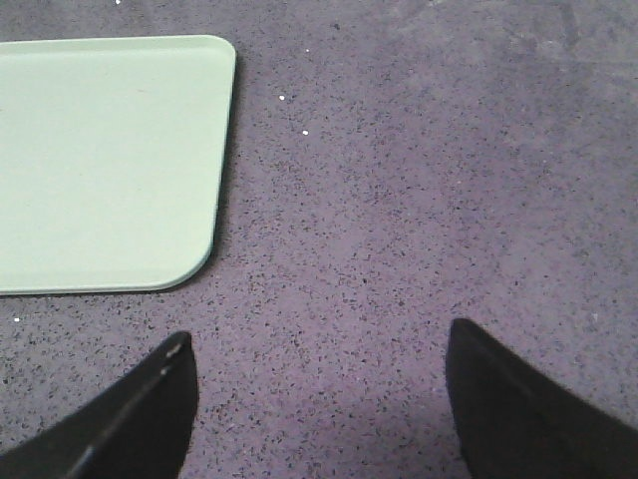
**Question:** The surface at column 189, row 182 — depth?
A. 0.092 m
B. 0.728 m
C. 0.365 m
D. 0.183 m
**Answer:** C

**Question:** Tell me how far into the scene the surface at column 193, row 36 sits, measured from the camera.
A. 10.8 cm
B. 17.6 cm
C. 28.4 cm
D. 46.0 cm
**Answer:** D

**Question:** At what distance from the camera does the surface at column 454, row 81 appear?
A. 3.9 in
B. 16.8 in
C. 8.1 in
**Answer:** B

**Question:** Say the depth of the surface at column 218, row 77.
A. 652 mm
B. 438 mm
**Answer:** B

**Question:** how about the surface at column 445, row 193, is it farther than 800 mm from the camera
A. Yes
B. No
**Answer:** B

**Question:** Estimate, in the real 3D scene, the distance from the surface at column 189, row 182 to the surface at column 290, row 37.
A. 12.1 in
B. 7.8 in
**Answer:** B

